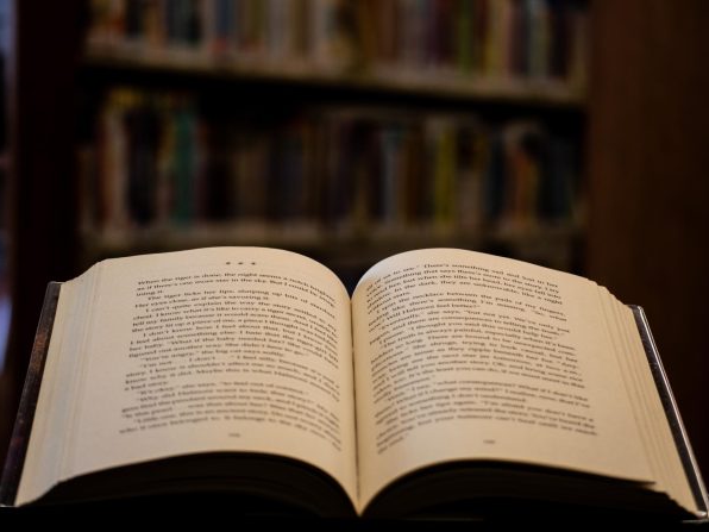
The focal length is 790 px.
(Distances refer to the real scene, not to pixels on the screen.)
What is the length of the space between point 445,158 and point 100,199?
0.74 meters

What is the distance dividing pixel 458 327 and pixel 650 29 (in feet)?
4.56

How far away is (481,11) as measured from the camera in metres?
1.72

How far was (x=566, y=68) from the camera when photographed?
1.84 meters

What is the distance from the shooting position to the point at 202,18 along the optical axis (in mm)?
1441

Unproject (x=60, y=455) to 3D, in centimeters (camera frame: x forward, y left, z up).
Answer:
(47, 18, -11)

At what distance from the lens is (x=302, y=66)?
153cm

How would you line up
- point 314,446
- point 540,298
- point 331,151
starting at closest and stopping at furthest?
point 314,446 → point 540,298 → point 331,151

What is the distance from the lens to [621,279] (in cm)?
170

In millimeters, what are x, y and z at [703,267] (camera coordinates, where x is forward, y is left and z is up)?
(1668, -740, -3)

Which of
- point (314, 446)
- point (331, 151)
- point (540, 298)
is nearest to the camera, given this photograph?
point (314, 446)

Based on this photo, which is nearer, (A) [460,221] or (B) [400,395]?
(B) [400,395]

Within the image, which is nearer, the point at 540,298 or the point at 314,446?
the point at 314,446

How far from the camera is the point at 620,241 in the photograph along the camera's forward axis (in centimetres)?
171

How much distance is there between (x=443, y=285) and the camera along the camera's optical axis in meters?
0.57

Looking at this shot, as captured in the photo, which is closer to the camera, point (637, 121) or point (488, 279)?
point (488, 279)

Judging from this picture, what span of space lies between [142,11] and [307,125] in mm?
374

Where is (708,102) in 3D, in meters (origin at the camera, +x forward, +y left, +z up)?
(1.69, -0.76, 0.35)

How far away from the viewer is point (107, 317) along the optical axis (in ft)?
1.79

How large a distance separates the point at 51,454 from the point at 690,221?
1.51 metres

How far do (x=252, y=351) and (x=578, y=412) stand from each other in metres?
0.21

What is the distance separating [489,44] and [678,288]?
667 mm

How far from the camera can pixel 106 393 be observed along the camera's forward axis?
50cm
